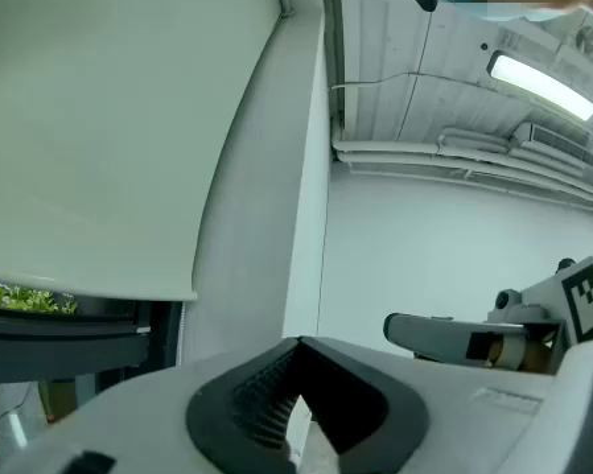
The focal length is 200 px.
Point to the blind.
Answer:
(64, 107)

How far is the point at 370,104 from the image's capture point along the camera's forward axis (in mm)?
1531

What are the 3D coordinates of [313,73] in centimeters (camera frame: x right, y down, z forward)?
(5.5, -49.9, 51.1)

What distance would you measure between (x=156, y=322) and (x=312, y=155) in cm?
55.6

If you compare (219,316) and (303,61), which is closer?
(219,316)

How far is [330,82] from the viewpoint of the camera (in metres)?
1.26

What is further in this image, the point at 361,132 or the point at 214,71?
the point at 361,132

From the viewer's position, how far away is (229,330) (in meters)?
0.34

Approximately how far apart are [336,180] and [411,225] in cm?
86.6

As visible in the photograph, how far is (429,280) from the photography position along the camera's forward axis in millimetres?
1601

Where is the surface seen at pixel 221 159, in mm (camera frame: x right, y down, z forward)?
(-189, -199, 468)

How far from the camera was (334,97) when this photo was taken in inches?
58.30

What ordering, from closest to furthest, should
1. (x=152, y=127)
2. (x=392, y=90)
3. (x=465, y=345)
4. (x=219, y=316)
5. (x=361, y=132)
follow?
(x=465, y=345), (x=152, y=127), (x=219, y=316), (x=392, y=90), (x=361, y=132)

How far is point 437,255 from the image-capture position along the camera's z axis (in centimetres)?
164.6

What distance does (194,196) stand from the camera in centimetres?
37.9

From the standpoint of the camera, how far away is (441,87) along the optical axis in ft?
3.93

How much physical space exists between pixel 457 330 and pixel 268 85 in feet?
2.33

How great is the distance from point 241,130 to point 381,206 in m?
1.68
